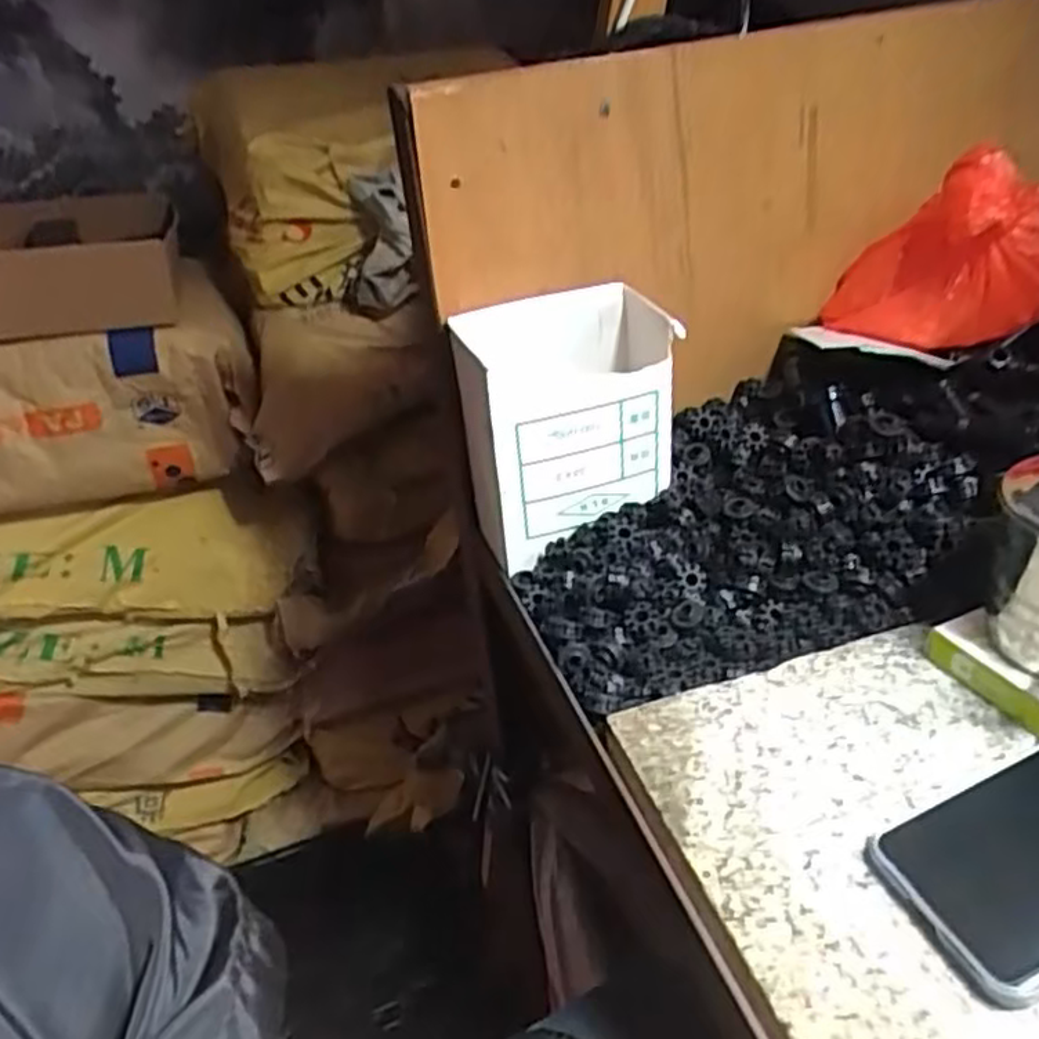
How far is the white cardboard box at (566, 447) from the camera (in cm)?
56.0
